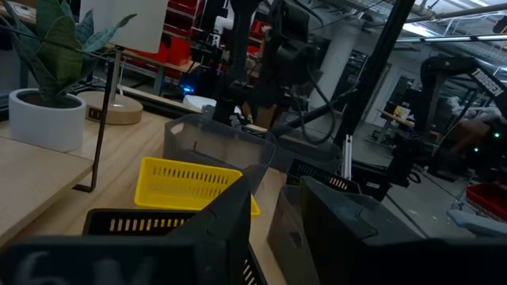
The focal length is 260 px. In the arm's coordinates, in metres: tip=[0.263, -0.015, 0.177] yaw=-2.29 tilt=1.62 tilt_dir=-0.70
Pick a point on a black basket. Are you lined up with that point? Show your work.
Black basket: pixel (150, 224)
Spot straight below the gripper: below the picture
Error right in the picture ~ -0.081 m
Error up in the picture ~ 0.141 m
Picture right, in the arm's axes = (cos(yaw), sin(yaw)) = (cos(-2.29), sin(-2.29)) = (-0.659, -0.752)
Picture up, in the arm's axes = (-sin(yaw), cos(yaw)) = (0.752, -0.659)
Move = error right * picture right + error up * picture up = -0.081 * (-0.659, -0.752) + 0.141 * (0.752, -0.659) = (0.159, -0.032) m
Target = tip + move = (0.263, -0.015) + (0.159, -0.032) = (0.422, -0.047) m
Length of the move = sqrt(0.159**2 + (-0.032)**2) = 0.162 m
Lined up (within 0.02 m)? 0.162 >= 0.02, so no
